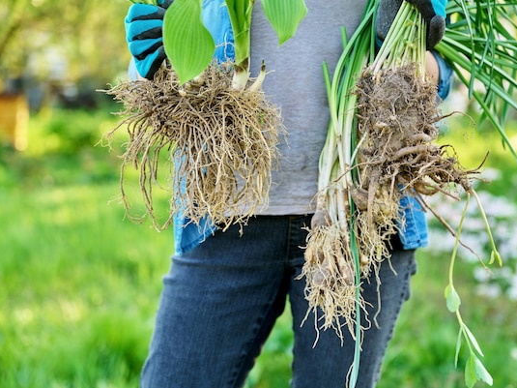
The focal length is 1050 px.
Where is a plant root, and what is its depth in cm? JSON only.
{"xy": [200, 144], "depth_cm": 130.2}
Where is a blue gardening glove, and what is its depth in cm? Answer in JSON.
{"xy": [147, 34], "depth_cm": 130.9}
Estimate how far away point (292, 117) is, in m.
1.40
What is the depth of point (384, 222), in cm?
130.2
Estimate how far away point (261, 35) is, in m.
1.39
